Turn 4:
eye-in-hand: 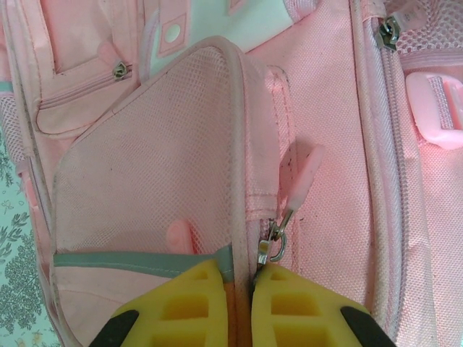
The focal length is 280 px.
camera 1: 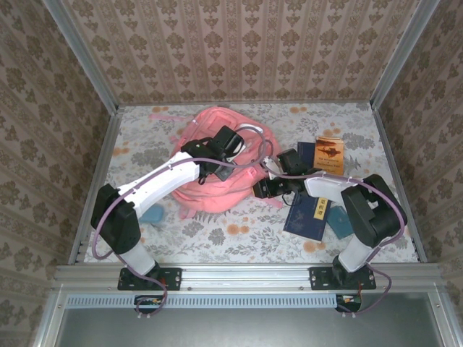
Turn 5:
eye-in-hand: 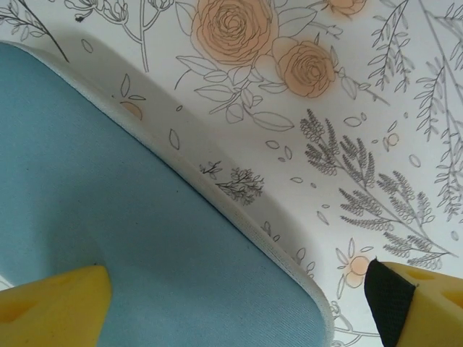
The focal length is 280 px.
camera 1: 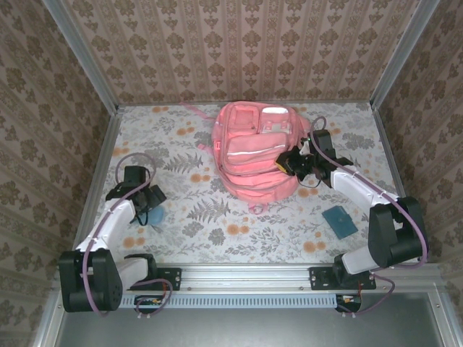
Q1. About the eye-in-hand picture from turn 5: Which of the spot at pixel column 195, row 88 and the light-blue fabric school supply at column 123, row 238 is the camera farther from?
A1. the spot at pixel column 195, row 88

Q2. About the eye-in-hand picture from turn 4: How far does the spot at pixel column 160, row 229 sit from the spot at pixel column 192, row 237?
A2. approximately 2.3 cm

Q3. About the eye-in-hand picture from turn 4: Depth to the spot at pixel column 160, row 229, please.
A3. approximately 13.3 cm

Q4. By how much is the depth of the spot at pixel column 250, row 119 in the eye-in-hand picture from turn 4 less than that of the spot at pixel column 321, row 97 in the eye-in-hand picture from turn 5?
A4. 3.8 cm

